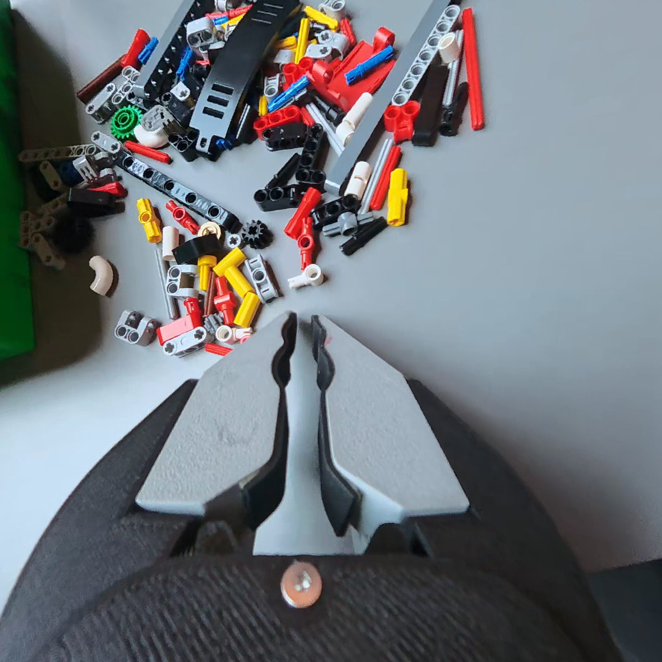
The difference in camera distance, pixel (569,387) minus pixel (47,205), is -5.0 cm.
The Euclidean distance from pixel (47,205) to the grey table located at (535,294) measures 25.5 cm.
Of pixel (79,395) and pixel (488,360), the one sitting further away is pixel (79,395).
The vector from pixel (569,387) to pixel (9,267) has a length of 27.2 cm.
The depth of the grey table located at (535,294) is 14.5 cm.
